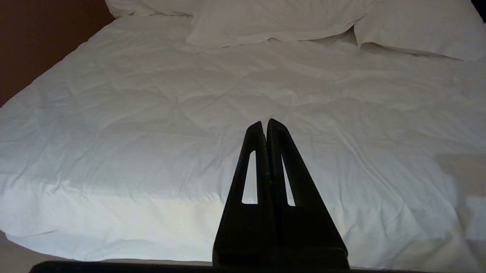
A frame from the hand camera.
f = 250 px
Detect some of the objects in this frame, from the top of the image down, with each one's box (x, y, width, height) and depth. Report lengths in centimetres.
white pillow: [354, 0, 132, 61]; 77.9 cm
white pillow: [186, 0, 190, 48]; 90.6 cm

